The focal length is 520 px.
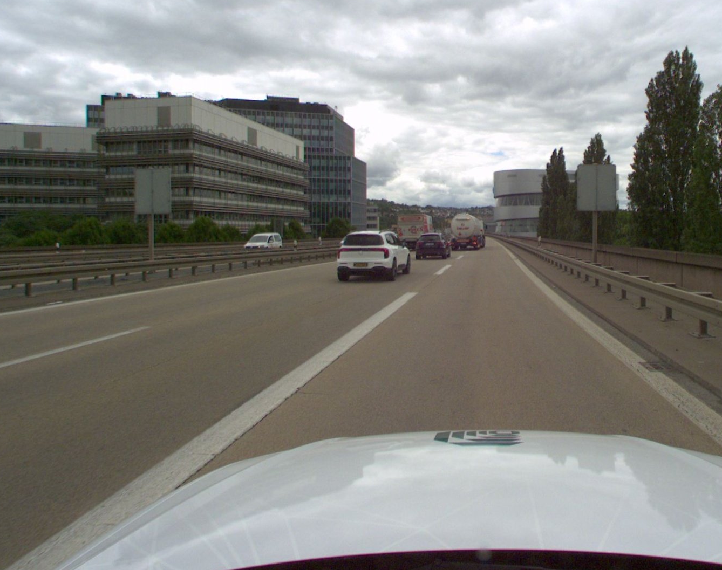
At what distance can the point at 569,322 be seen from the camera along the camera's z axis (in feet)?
27.9

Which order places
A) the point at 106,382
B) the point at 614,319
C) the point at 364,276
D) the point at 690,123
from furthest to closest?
the point at 690,123, the point at 364,276, the point at 614,319, the point at 106,382

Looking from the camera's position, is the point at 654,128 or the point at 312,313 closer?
the point at 312,313

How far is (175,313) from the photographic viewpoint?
11105mm

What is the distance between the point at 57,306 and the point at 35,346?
16.8 feet

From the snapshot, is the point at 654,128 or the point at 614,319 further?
the point at 654,128

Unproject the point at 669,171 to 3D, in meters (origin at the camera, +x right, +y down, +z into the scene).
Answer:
(25.95, -9.29, 39.28)

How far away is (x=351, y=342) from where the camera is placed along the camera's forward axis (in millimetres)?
7687

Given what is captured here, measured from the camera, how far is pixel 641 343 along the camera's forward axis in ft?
21.7

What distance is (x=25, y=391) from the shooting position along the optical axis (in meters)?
5.92

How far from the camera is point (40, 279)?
13.7 metres

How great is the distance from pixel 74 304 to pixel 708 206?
33.2 m

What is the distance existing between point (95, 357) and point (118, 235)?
78.3 meters

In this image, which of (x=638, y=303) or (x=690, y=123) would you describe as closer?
(x=638, y=303)

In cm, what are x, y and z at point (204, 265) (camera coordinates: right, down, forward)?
(-535, -77, 2051)

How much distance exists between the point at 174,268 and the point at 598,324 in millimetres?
14343

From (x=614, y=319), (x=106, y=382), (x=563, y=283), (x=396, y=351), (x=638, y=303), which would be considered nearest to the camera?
(x=106, y=382)

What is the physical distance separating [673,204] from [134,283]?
3787 cm

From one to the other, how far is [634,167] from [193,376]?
4467cm

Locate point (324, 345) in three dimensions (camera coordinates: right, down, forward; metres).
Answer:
(-0.42, 0.79, 7.46)

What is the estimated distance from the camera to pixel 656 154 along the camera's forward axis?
131ft

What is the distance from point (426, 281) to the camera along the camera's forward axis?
16705mm

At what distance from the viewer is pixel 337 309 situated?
11050mm
